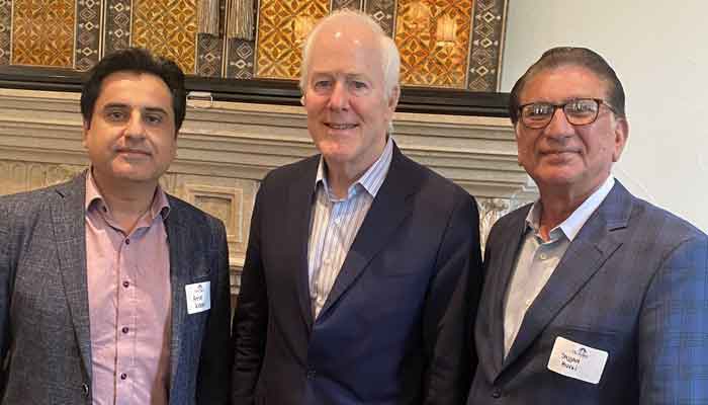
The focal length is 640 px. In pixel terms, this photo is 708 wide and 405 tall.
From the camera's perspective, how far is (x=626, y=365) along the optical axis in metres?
1.33

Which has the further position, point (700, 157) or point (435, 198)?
point (700, 157)

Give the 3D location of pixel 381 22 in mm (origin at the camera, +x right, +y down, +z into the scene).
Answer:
(116, -747, 2650)

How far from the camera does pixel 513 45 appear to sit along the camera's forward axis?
2920mm

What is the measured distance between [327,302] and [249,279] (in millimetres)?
372

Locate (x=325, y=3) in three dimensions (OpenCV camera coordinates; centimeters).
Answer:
(-12, -83, 266)

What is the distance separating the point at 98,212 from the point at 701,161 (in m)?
2.52

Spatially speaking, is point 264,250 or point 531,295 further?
point 264,250

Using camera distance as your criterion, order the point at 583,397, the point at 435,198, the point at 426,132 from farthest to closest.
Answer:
the point at 426,132, the point at 435,198, the point at 583,397

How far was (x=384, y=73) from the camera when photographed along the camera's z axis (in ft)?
5.39

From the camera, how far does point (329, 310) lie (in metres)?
1.60

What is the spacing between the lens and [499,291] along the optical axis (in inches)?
62.5

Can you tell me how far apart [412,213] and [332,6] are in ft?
4.37

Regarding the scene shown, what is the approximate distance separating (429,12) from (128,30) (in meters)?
1.30

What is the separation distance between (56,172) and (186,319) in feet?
4.99

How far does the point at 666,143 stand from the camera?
9.37 ft

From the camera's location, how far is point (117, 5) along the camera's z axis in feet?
9.10

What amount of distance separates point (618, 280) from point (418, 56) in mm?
1511

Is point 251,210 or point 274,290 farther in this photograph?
point 251,210

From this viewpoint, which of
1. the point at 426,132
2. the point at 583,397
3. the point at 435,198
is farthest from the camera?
the point at 426,132

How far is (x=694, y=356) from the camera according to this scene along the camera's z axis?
1271 mm

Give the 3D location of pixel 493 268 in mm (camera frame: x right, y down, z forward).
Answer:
(362, 173, 1659)

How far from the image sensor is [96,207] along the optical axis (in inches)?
64.4
